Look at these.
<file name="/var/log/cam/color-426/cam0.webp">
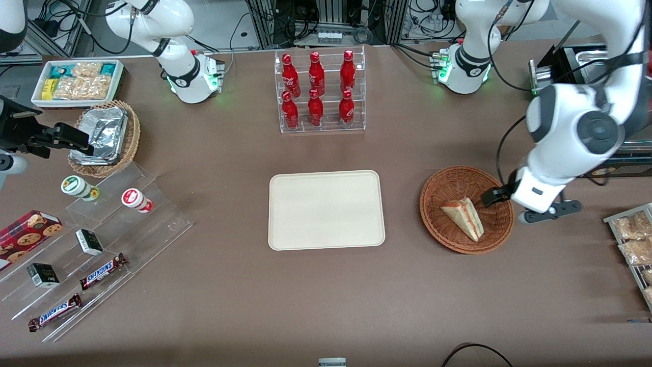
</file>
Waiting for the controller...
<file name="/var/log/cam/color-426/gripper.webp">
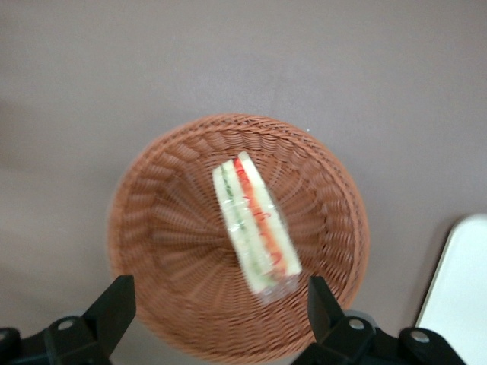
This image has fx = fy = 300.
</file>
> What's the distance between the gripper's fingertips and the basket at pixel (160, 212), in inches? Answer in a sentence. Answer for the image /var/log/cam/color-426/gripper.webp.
Distance from the claw tips to the basket at pixel (160, 212) is estimated at 9.0 in.
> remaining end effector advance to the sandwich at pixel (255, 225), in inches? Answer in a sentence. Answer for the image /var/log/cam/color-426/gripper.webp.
The gripper's remaining advance to be level with the sandwich at pixel (255, 225) is 4.4 in.
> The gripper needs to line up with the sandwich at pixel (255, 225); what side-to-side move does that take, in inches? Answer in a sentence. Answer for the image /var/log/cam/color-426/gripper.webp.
The off-center distance of the sandwich at pixel (255, 225) from the gripper centerline is 0.9 in to the right.
